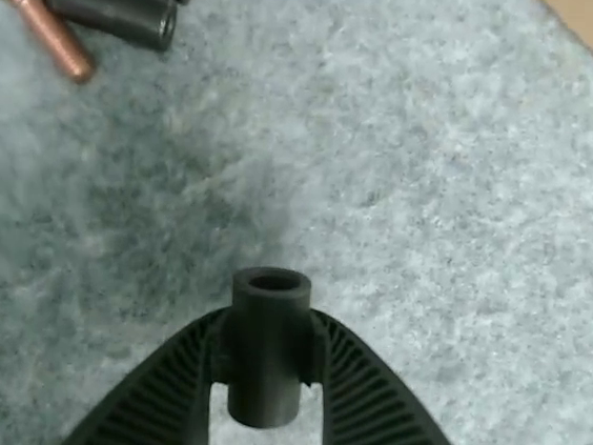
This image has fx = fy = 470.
spatial distance pixel (468, 345) to the black sleeve at (272, 303) (inches): 3.6
range to the black sleeve at (272, 303) (inches): 4.2
pixel (332, 255) distance from lens (inches): 6.3
pixel (574, 316) range from camera (inches): 6.9
extra camera distance pixel (471, 205) compared to pixel (91, 377) (inches): 1.4
pixel (555, 406) camera depth (inches): 6.6
distance camera to pixel (580, 380) (inches): 6.8
